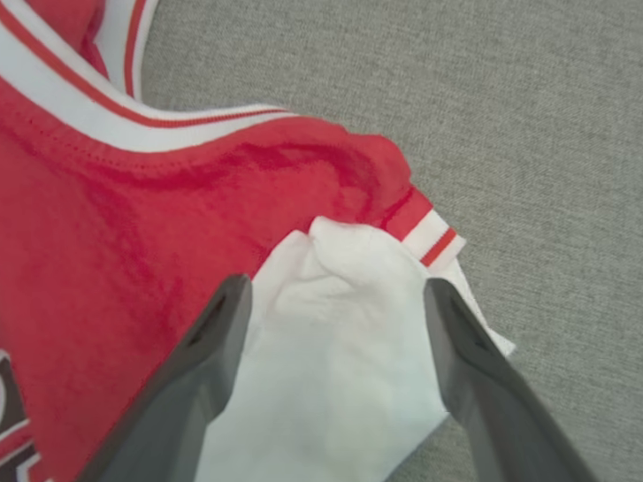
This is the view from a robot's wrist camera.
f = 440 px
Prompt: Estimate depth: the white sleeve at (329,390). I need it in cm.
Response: The white sleeve at (329,390) is at a depth of 12.4cm.

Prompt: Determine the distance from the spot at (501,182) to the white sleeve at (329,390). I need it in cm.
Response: The actual distance between the spot at (501,182) and the white sleeve at (329,390) is close to 9.6cm.

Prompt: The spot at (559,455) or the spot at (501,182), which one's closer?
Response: Of the spot at (501,182) and the spot at (559,455), the one in front from the camera's view is the spot at (559,455).

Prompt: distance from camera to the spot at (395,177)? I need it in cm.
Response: Looking through the camera, the spot at (395,177) is about 13.4cm away.

